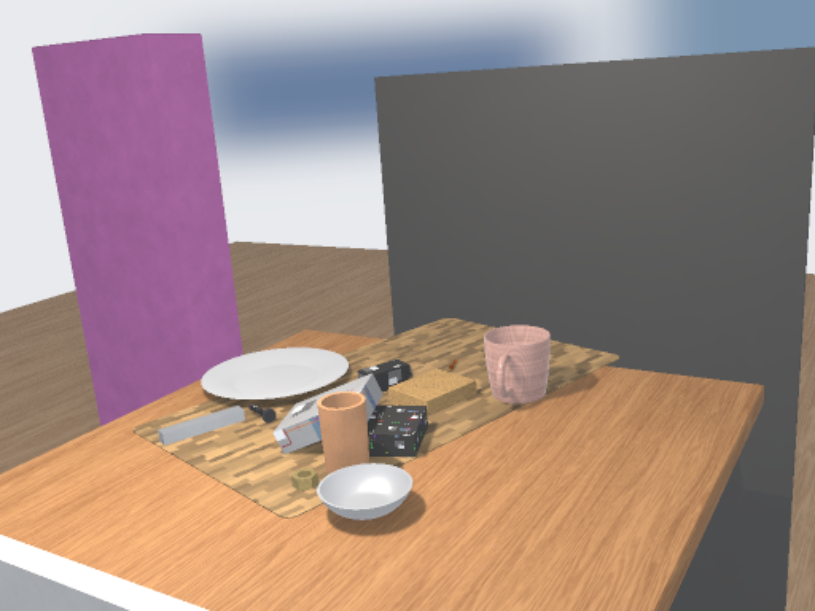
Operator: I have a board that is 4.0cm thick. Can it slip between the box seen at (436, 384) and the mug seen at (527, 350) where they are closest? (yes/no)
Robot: no
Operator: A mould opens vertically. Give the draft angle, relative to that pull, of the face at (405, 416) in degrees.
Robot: 90 deg
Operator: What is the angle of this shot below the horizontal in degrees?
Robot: 16 deg
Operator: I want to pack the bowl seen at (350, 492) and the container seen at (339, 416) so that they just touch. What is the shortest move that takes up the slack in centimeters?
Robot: 1.2cm
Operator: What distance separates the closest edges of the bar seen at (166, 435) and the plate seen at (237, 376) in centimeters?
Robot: 2.1cm
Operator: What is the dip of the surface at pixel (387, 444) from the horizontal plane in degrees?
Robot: 90 deg
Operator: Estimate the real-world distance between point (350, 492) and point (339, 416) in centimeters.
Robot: 8.3cm
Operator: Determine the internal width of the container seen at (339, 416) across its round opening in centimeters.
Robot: 4.5cm
